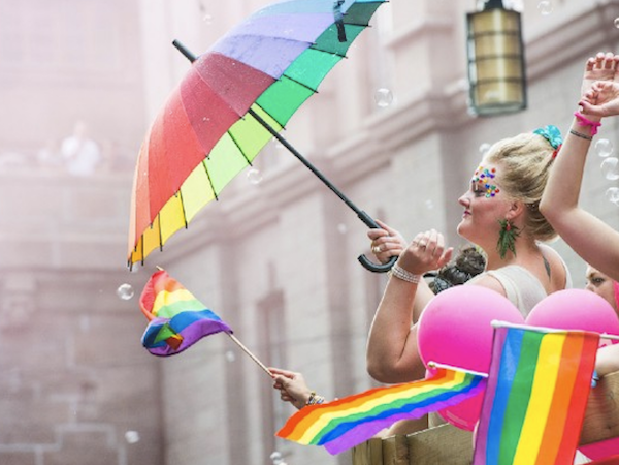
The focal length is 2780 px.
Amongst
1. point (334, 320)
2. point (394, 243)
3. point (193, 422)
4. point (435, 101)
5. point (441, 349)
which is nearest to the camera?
point (441, 349)

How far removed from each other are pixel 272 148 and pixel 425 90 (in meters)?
7.83

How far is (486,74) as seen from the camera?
18483 millimetres

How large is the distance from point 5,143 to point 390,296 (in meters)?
34.4

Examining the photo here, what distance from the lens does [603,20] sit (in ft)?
65.4

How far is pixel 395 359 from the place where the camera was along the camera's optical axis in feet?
22.2

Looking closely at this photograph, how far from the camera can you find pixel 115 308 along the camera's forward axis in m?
37.6

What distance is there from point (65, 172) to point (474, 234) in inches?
1219

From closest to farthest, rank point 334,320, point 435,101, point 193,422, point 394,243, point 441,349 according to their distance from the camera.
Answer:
1. point 441,349
2. point 394,243
3. point 435,101
4. point 334,320
5. point 193,422

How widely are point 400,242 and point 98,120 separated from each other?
112 ft

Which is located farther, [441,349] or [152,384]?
[152,384]

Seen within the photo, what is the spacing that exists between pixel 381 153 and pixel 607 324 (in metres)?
20.9

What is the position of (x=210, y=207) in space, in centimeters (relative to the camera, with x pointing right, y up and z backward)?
(-117, 30, -3286)

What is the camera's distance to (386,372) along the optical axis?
679cm

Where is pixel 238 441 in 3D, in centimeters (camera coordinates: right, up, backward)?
(-84, -248, -3301)

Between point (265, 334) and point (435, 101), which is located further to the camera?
point (265, 334)

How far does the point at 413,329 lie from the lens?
6.83 metres

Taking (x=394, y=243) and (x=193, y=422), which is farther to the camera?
(x=193, y=422)

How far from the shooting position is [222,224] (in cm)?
3322

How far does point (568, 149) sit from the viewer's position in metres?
6.33

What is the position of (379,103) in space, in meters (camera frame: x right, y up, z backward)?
(0.32, 0.59, -12.73)

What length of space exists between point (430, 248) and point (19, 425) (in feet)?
100.0

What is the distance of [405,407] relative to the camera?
537 cm
